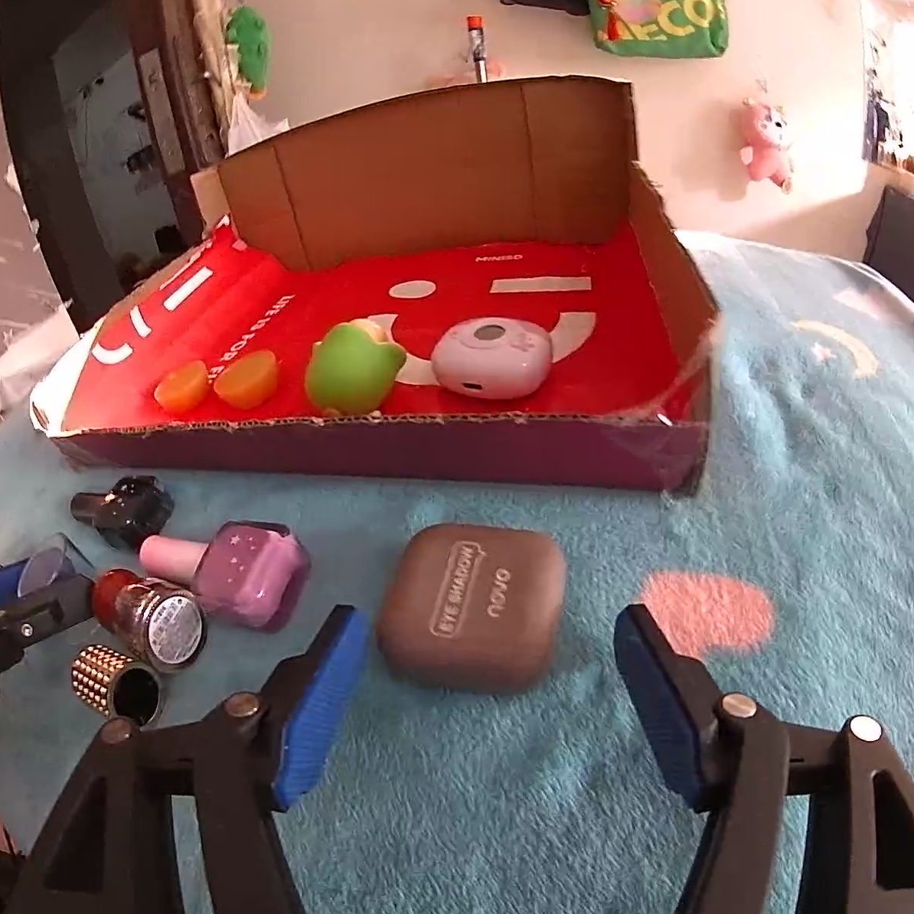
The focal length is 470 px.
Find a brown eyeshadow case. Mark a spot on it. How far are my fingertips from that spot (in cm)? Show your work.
Where the fingertips would meet: pixel (492, 622), depth ≈ 12.9 cm
Brown eyeshadow case: pixel (471, 608), depth ≈ 11.8 cm
Ahead = object depth − fingertip depth = 11.8 − 12.9 = -1.1 cm
Right of the fingertips ≈ -0.5 cm
Down from the fingertips ≈ -0.7 cm
Total distance = √(ahead² + right² + down²) = √((-1.1)² + (-0.5)² + (-0.7)²) = 1.4 cm
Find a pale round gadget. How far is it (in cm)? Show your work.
Position in the image: (488, 356)
Edges: (431, 358), (552, 358)
Apparent size = 552 − 431 = 121 px
Real size ≈ 5.1 cm
Depth = focal length × real size ÷ apparent size = 470 × 5.1 ÷ 121 = 19.8 cm
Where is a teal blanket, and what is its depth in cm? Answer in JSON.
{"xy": [876, 550], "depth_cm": 12.6}
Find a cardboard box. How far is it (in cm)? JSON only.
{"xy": [468, 180], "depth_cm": 29.6}
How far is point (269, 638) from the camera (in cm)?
13.7
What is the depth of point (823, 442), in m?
0.16
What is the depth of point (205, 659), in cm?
13.3
